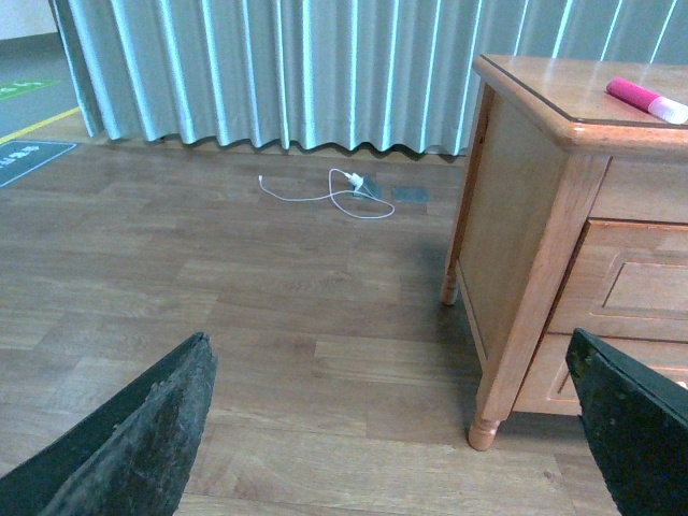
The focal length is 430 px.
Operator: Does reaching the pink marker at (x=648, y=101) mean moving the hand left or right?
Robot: Right
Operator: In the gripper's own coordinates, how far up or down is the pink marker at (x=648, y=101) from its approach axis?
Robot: 3mm up
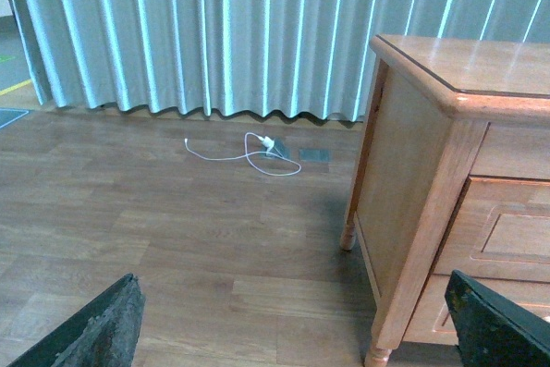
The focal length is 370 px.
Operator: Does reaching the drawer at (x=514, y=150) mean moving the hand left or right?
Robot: Right
